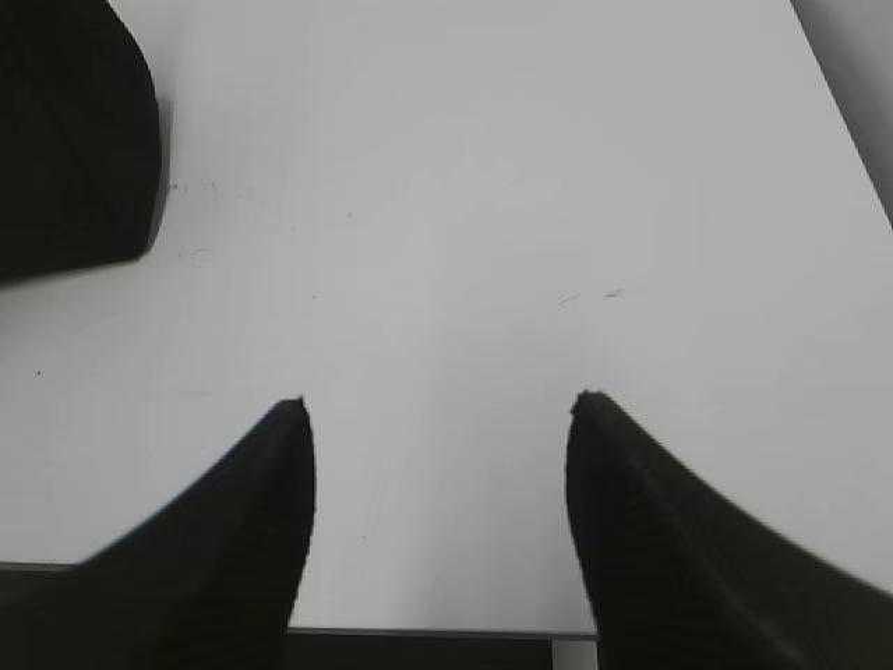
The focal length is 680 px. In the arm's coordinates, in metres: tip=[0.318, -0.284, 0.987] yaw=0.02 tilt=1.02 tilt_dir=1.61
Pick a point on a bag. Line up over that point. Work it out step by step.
Bag: at (71, 141)
Going straight down, the gripper lands at: (452, 644)
Offset right in the picture: about -0.188 m
Offset up in the picture: about 0.226 m
Picture right, in the arm's axes = (cos(yaw), sin(yaw)) = (cos(0.02), sin(0.02)) = (1.000, 0.020)
Picture up, in the arm's axes = (-sin(yaw), cos(yaw)) = (-0.020, 1.000)
Move = offset right * picture right + offset up * picture up = -0.188 * (1.000, 0.020) + 0.226 * (-0.020, 1.000) = (-0.193, 0.222) m
New position = tip + move = (0.318, -0.284) + (-0.193, 0.222) = (0.125, -0.062) m
Length of the move = sqrt((-0.193)^2 + 0.222^2) = 0.294 m
Lined up to begin with (within 0.02 m)? 0.294 >= 0.02, so no
